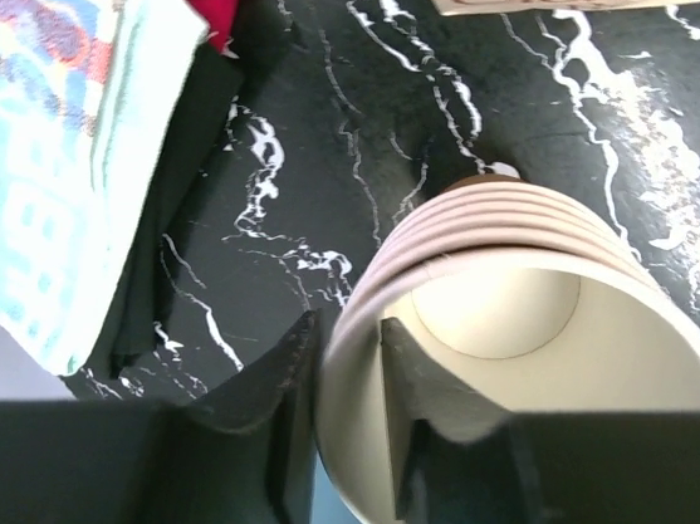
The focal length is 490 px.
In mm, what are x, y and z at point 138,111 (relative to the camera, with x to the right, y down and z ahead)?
(-91, -65, 213)

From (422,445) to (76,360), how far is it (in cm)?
29.8

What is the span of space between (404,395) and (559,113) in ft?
0.587

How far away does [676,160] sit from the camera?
0.692 ft

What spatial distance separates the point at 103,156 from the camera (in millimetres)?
224

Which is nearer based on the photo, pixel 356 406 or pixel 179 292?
pixel 356 406

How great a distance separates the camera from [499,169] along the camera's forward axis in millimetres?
233

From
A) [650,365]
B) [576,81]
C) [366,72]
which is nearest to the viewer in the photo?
[650,365]

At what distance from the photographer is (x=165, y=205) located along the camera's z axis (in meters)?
0.269

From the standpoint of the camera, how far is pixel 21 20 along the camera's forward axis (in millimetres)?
199

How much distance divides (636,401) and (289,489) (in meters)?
0.105

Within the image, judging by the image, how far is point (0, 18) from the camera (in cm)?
20.2

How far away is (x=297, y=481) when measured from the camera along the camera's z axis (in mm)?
91

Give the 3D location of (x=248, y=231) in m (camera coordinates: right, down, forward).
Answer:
(-0.058, -0.017, 0.282)

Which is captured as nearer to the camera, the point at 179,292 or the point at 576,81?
the point at 576,81

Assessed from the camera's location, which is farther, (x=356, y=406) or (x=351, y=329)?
(x=356, y=406)

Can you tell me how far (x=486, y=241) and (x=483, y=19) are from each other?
15.5 cm

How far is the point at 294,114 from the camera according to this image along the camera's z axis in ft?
0.822

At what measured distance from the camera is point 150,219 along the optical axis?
0.874 ft

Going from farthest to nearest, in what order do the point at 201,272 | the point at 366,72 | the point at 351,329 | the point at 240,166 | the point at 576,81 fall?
the point at 201,272
the point at 240,166
the point at 366,72
the point at 576,81
the point at 351,329

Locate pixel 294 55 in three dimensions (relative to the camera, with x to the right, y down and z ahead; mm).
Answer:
(-27, -101, 240)

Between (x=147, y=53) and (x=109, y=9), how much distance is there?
1.9cm

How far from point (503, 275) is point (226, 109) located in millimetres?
164
